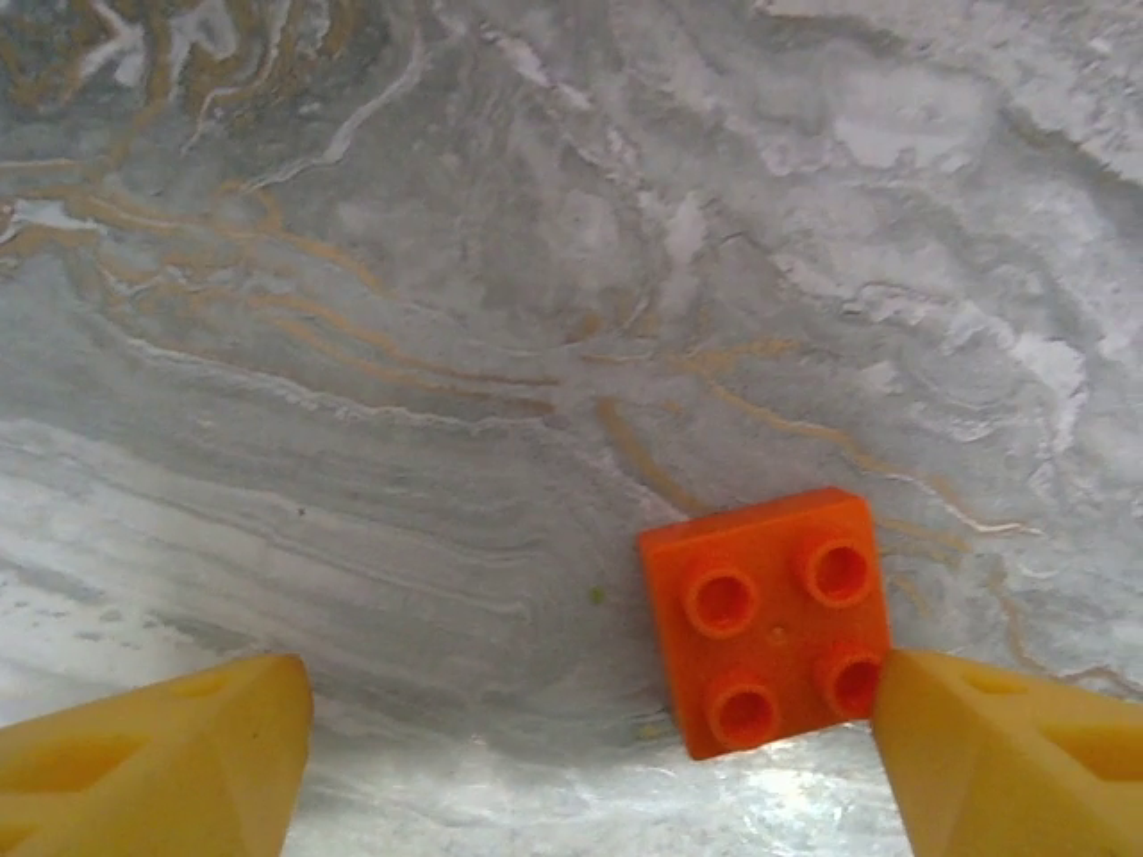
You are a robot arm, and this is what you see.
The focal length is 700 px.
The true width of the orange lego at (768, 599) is 31 millimetres.
